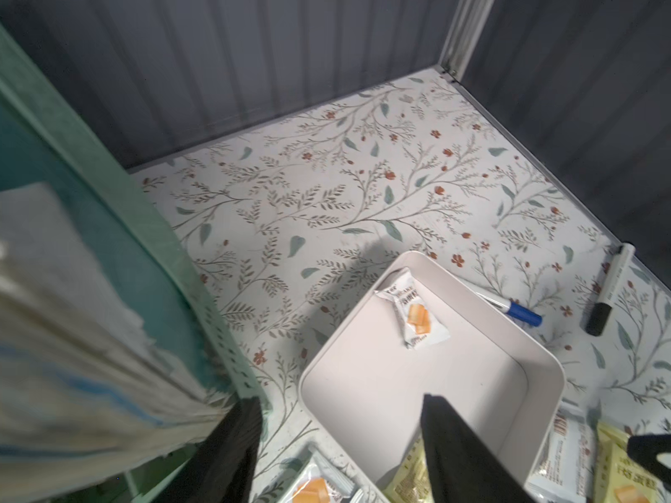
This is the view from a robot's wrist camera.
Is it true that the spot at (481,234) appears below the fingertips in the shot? No.
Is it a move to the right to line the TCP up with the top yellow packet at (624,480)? yes
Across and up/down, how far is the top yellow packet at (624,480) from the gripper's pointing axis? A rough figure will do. 27 cm right, then 21 cm down.
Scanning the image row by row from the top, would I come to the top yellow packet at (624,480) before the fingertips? No.
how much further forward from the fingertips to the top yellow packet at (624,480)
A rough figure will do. 8 cm forward.
